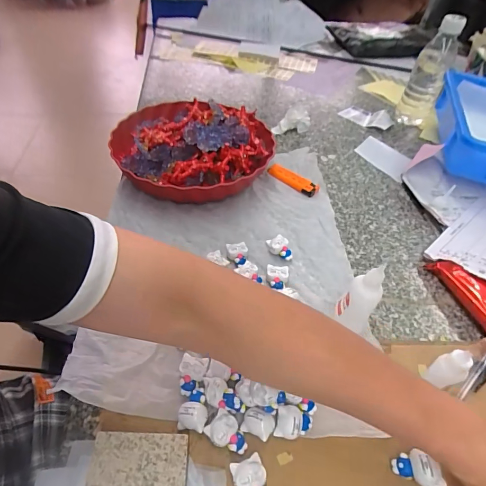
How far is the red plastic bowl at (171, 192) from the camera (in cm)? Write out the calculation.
Opposite edges: (111, 130), (261, 173)
True size: about 23.7 cm
Size in pixels = sqrt((261 - 111)^2 + (173 - 130)^2) = 156 px
Focal length: about 360 px
Depth = focal length * true size / size in pixels = 360 * 23.7 / 156 = 54.7 cm
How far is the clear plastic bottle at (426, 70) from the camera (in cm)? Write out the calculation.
Opposite edges: (456, 14), (405, 125)
True size: about 21.9 cm
Size in pixels = sqrt((456 - 405)^2 + (125 - 14)^2) = 122 px
Depth = focal length * true size / size in pixels = 360 * 21.9 / 122 = 64.6 cm
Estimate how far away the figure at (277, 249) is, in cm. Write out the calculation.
Opposite edges: (277, 234), (289, 260)
True size: about 3.6 cm
Size in pixels = sqrt((289 - 277)^2 + (260 - 234)^2) = 29 px
Depth = focal length * true size / size in pixels = 360 * 3.6 / 29 = 44.7 cm
